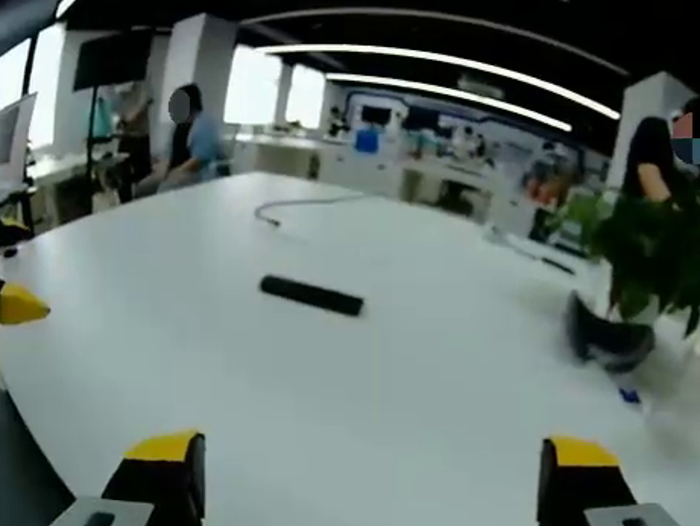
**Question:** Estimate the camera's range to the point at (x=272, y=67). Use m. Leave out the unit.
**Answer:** 4.379

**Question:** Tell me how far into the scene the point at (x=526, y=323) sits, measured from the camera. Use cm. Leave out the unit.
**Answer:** 47.1

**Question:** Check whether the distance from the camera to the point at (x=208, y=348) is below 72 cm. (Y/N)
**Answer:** Y.

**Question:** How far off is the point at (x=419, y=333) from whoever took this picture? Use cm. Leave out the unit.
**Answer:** 40.8

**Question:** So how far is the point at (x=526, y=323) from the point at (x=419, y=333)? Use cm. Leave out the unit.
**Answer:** 21.1

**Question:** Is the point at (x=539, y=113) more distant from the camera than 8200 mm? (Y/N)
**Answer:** N.

